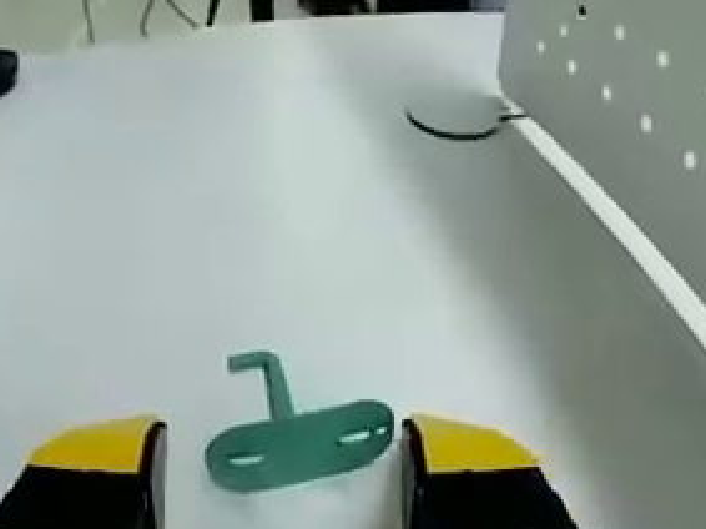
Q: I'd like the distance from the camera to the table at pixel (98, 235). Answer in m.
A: Approx. 0.187 m
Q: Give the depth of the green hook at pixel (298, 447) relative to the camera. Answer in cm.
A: Approx. 11.5 cm
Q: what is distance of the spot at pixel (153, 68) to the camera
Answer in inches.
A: Approx. 12.2 in
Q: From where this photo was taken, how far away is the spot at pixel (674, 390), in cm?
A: Approx. 14.4 cm
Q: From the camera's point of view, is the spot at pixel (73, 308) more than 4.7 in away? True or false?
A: True
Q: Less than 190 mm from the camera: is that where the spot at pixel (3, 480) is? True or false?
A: True
